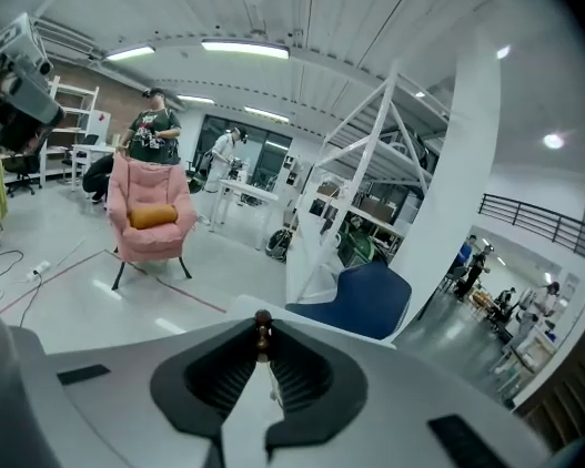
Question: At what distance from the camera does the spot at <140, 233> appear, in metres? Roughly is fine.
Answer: 0.86 m

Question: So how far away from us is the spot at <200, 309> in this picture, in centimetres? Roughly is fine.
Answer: 109 cm

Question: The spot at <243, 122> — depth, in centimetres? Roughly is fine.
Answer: 473 cm

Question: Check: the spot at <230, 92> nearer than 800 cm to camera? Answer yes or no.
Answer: yes

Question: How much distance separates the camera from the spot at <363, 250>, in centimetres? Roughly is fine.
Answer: 119 cm

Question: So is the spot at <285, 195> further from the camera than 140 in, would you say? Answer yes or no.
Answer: yes

